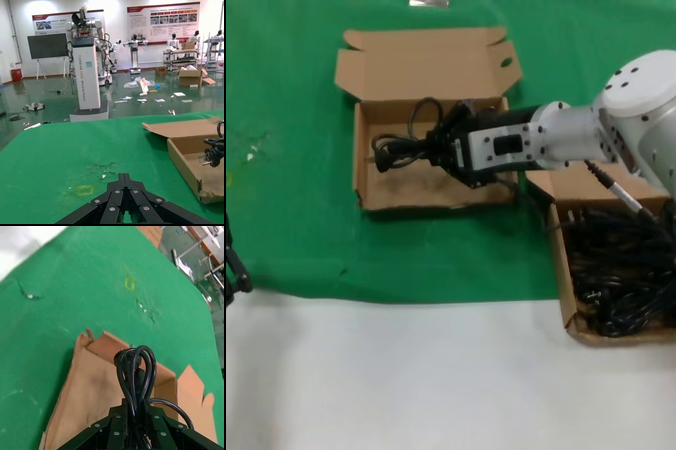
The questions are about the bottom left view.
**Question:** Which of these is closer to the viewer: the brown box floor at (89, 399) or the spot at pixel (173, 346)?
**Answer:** That would be the brown box floor at (89, 399).

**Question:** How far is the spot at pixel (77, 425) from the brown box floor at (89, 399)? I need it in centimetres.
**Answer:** Around 4.0 centimetres.

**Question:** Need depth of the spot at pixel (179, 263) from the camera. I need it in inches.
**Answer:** I'd say 127.8 inches.

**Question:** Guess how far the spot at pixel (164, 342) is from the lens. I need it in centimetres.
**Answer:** About 45.9 centimetres.

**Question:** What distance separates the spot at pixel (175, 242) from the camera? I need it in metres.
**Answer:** Roughly 3.539 metres from the viewpoint.

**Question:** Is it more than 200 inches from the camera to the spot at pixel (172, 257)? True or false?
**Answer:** False

